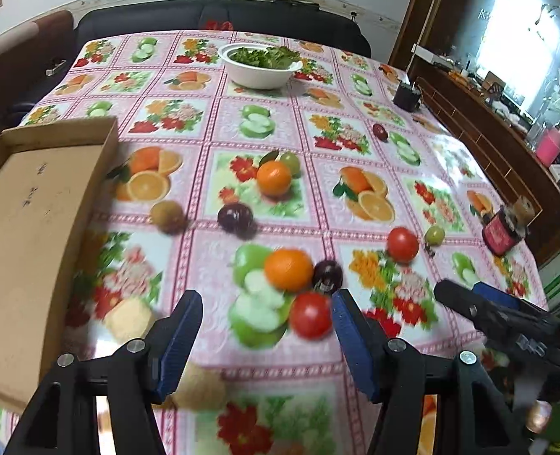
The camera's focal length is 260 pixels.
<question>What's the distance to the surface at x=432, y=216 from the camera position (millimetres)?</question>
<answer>294</answer>
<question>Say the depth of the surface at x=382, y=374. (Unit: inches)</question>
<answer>2.6</answer>
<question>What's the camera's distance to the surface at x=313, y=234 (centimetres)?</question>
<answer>23.6</answer>
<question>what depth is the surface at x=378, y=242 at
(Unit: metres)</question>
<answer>0.248</answer>
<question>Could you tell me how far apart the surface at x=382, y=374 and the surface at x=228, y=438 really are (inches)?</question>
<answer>4.6</answer>
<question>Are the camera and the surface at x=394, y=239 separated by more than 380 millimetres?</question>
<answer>No</answer>
